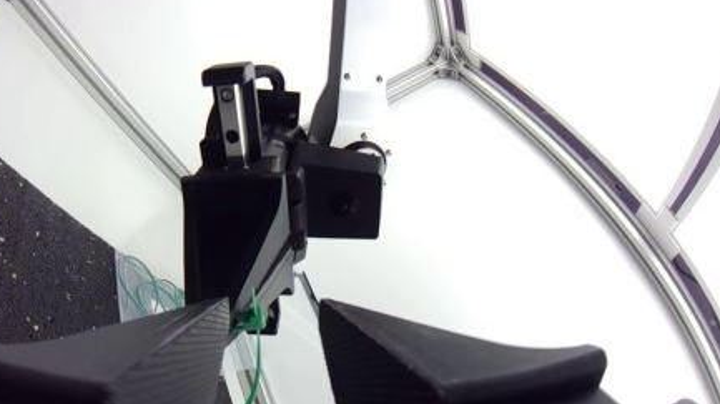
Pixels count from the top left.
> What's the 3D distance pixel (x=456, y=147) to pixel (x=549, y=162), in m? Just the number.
0.219
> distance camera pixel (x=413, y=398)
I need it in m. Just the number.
0.047
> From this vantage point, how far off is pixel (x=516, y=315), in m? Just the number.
0.610
